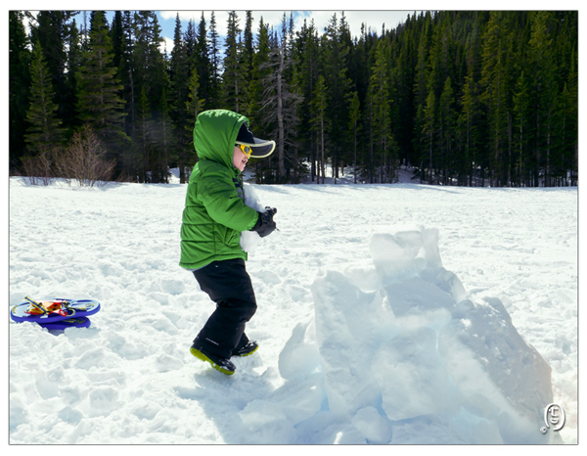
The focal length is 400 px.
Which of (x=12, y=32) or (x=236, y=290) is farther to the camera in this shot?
(x=12, y=32)

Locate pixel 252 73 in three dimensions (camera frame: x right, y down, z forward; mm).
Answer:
(-3100, -11764, 30172)

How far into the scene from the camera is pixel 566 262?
5.09 m

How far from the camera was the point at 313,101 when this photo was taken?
31.4m

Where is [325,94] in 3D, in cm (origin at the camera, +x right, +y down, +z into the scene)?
(258, -1083, 3206)

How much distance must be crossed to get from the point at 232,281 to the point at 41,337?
1.49 meters

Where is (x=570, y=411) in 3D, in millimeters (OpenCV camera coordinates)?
(1504, 995, 2143)

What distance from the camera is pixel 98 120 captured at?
2742cm

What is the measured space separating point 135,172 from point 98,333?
101 feet

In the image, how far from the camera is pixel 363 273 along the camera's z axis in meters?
2.46

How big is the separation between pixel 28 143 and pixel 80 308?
29.7 m

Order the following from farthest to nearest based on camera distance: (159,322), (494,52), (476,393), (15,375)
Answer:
(494,52) > (159,322) > (15,375) > (476,393)

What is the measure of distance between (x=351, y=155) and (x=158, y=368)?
35728 millimetres

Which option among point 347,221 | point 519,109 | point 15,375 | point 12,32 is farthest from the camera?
point 519,109

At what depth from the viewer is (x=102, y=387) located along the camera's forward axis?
223 centimetres

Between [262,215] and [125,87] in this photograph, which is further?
[125,87]

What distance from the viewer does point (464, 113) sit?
37.8 metres

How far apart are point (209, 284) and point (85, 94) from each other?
30.0 meters

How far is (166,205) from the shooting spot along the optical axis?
468 inches

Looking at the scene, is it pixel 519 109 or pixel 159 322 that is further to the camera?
pixel 519 109

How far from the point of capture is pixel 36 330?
286 cm

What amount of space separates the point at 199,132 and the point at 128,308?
1833 millimetres

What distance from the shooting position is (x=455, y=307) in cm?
218
